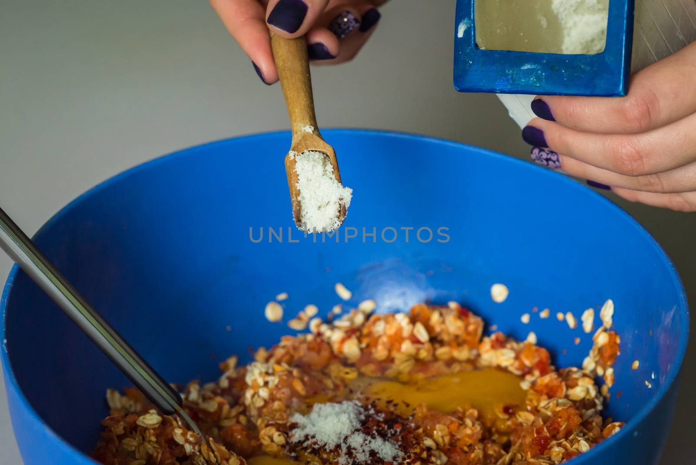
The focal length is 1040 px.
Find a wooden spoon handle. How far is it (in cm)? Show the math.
Pixel: (295, 81)
Edge pixels: (287, 39), (301, 133)
Apparent size = √((301 − 287)² + (133 − 39)²) = 95 px
True size ≈ 3.8 cm
Depth = focal length × true size ÷ apparent size = 1040 × 3.8 ÷ 95 = 41.6 cm
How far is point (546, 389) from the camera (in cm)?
44.6
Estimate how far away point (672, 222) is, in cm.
57.4
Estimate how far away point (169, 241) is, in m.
0.483
